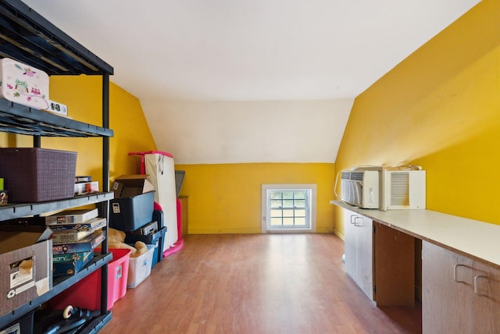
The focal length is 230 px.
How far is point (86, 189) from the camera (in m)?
1.47
